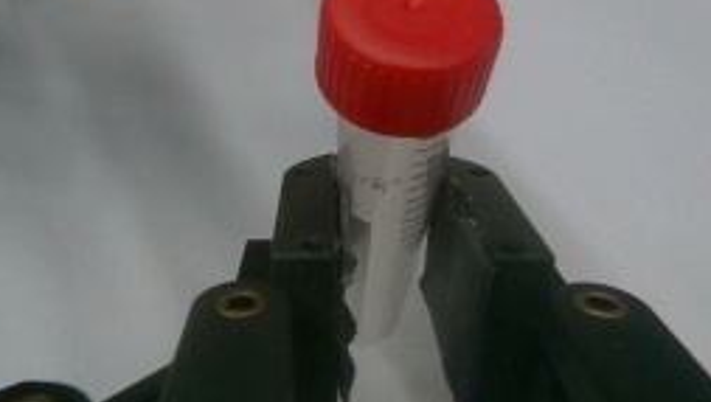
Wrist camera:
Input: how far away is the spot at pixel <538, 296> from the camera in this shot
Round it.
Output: 8 cm
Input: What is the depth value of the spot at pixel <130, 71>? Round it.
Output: 27 cm
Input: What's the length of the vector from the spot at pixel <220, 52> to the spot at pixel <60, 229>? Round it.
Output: 11 cm
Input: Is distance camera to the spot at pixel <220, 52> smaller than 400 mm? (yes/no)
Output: Yes
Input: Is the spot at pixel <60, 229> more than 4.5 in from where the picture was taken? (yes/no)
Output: Yes
